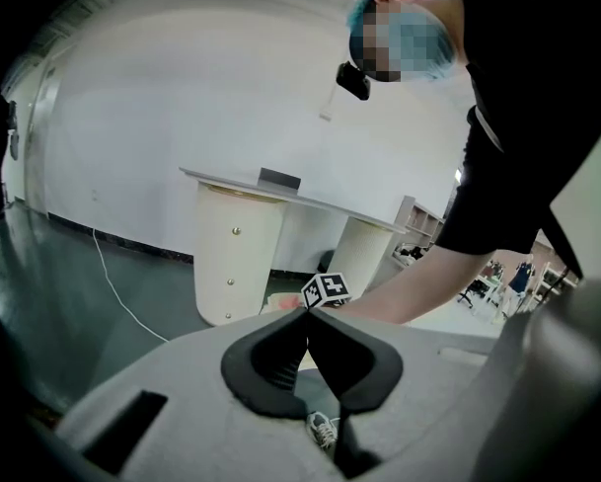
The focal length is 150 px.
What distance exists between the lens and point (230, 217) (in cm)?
47.0

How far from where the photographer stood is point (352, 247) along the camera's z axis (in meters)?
0.809

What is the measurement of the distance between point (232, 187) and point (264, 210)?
0.157 meters

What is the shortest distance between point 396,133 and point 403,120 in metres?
0.171

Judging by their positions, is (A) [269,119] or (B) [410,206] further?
(B) [410,206]

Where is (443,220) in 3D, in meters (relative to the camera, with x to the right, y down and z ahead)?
(1.784, -0.241, 1.406)

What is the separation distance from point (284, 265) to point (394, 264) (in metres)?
1.027

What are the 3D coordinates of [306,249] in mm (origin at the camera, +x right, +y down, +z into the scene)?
(49, 70, 1233)

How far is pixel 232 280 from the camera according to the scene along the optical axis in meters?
0.570

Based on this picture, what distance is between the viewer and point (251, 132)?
0.795 meters

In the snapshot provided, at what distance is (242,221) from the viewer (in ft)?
1.600

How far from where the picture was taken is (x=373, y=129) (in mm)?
935

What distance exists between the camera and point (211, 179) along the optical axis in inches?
13.84

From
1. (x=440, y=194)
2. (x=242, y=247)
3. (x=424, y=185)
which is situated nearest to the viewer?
(x=242, y=247)

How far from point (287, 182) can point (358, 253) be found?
0.582 meters

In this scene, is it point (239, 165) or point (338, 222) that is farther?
point (338, 222)

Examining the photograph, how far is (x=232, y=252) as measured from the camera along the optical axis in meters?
0.525

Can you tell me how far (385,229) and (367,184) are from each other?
57.9 centimetres

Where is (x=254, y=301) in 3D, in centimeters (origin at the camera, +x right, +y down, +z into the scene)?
(-23.6, 31.0, 71.5)

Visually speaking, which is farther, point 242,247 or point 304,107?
point 304,107

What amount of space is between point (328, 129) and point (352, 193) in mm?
514

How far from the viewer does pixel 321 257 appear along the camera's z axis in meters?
1.300

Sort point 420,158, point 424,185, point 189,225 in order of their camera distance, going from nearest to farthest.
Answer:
1. point 189,225
2. point 420,158
3. point 424,185
